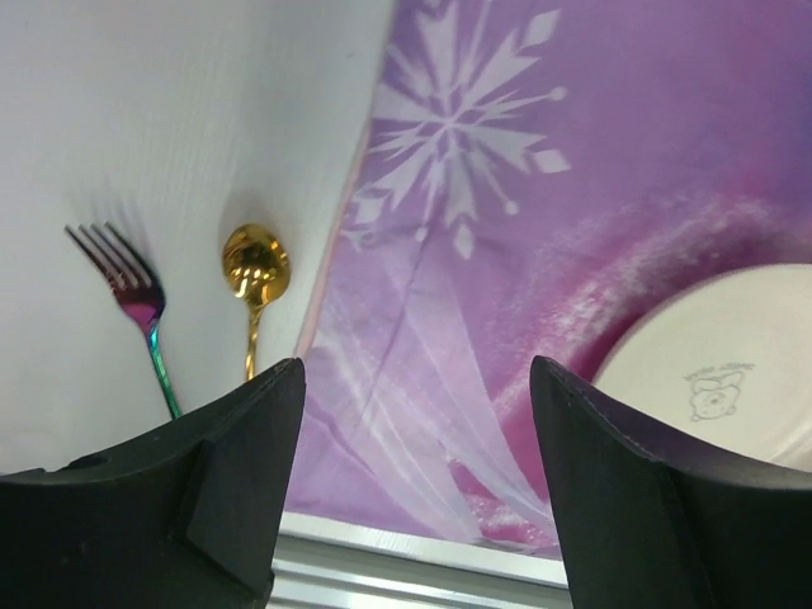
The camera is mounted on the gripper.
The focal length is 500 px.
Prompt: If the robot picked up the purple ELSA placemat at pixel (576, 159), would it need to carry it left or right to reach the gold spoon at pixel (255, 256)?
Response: Left

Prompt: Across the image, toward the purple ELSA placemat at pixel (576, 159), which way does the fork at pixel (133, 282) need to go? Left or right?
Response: Right

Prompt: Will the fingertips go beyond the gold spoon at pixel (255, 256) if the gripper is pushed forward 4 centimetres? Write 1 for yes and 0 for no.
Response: 0

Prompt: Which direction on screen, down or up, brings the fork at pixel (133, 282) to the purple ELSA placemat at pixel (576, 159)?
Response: Up

